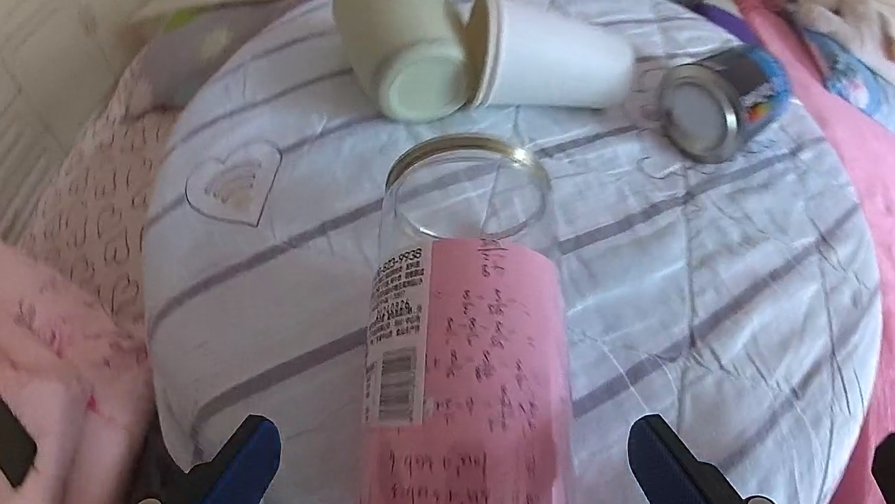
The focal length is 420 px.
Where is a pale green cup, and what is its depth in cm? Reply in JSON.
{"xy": [401, 31], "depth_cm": 18.7}
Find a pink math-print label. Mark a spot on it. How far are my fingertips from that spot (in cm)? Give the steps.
Where the fingertips would meet: at (450, 407), depth ≈ 13.1 cm
Pink math-print label: at (466, 453), depth ≈ 9.7 cm
Ahead = object depth - fingertip depth = 9.7 - 13.1 = -3.4 cm
Right of the fingertips ≈ 0.4 cm
Down from the fingertips ≈ 0.3 cm
Straight-line distance = √(ahead² + right² + down²) = √((-3.4)² + 0.4² + 0.3²) = 3.4 cm
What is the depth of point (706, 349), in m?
0.17
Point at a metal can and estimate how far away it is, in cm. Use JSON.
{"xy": [717, 102], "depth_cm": 18.4}
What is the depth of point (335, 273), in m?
0.19
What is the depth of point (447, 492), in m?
0.09
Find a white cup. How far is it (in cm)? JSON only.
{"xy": [527, 55], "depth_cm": 19.1}
